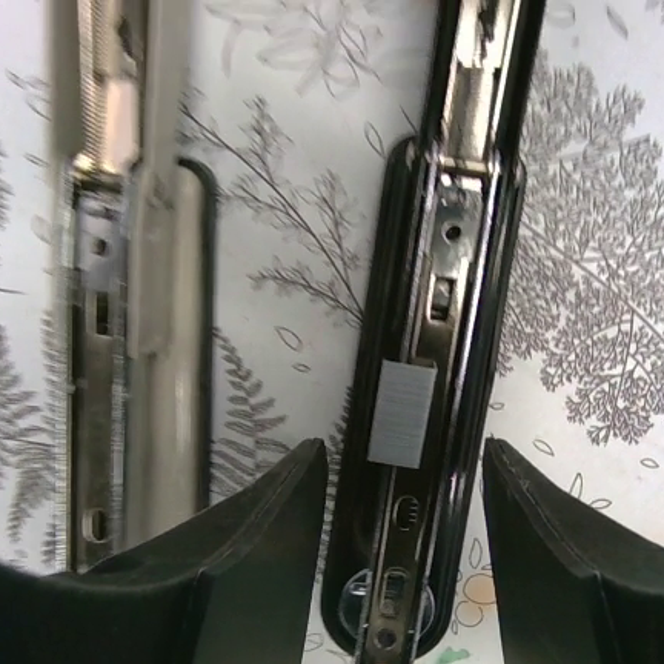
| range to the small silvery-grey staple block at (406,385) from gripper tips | 1.7 cm. |
